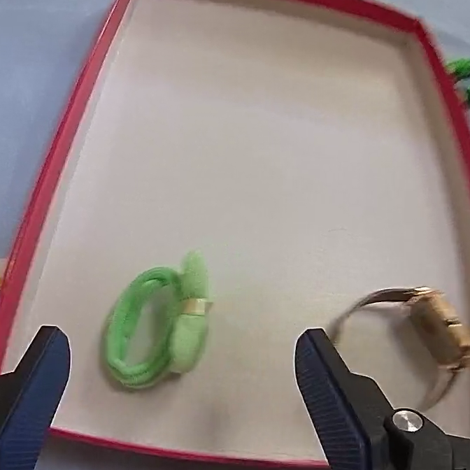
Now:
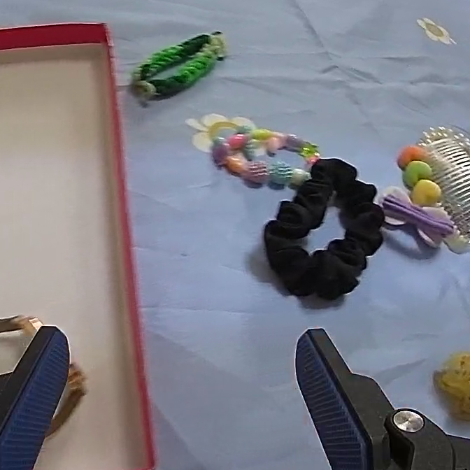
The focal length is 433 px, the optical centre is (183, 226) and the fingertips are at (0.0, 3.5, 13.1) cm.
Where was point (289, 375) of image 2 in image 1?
out of view
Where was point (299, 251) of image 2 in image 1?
out of view
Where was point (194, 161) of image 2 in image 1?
out of view
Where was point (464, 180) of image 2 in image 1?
out of view
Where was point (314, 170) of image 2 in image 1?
out of view
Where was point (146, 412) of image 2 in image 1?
out of view
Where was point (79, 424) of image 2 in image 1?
[451, 398]
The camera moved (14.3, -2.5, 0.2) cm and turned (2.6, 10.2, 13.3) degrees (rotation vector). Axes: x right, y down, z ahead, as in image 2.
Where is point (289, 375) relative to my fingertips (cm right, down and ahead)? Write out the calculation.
In image 1: out of view, so can't triangulate
Estimated depth ≈ 18.8 cm
Right of the camera ≈ 5.0 cm
Down from the camera ≈ 6.9 cm
From the fingertips = (right, down, depth) − fingertips = (5.0, 6.9, 18.8) − (0.0, 3.5, 13.1) = (5.0, 3.4, 5.7) cm
Between the fingers? no
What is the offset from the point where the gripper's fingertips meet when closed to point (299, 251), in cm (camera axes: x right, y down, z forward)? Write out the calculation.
In image 1: out of view, so can't triangulate
Estimated depth ≈ 20.8 cm
Right of the camera = (x − centre x) × depth / focal length = (299 − 183) × 20.8 / 433 = 5.6 cm
Down from the camera = (y − centre y) × depth / focal length = (251 − 226) × 20.8 / 433 = 1.2 cm
From the fingertips = (right, down, depth) − fingertips = (5.6, 1.2, 20.8) − (0.0, 3.5, 13.1) = (5.6, -2.3, 7.7) cm
Between the fingers? no
